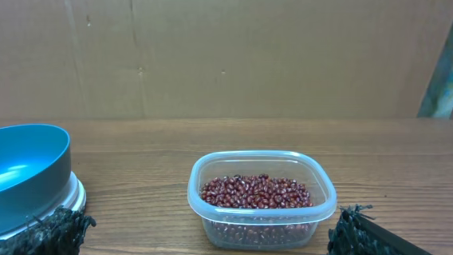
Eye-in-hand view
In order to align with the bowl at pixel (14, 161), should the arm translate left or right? Left.
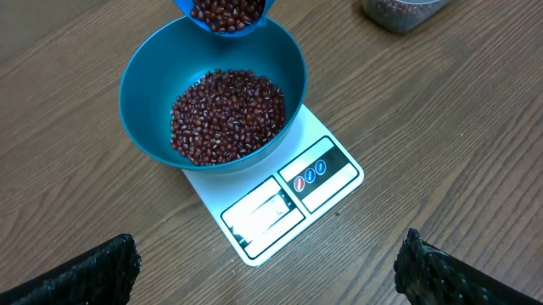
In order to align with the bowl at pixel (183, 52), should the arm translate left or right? Left.
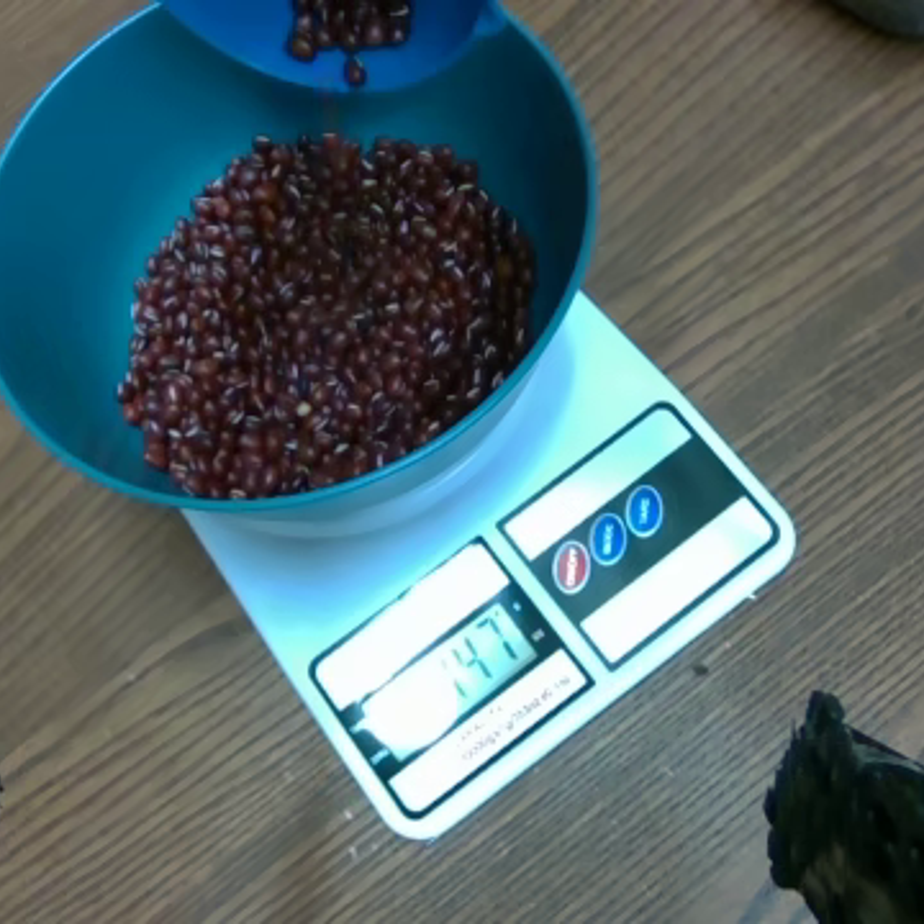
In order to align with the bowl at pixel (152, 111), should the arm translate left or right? Left.
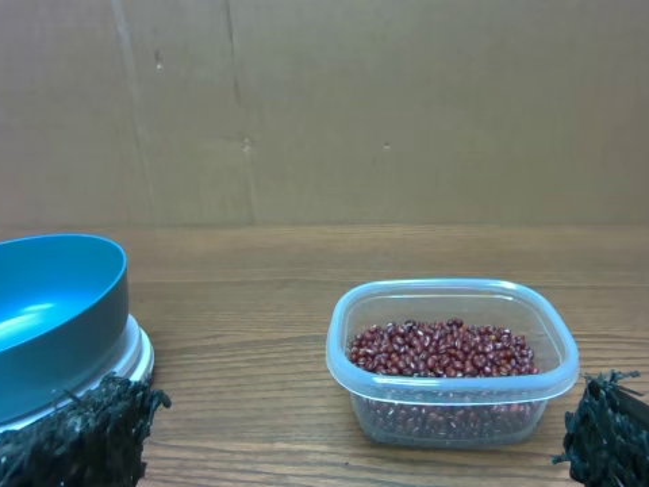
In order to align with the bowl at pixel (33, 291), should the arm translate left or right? Left.
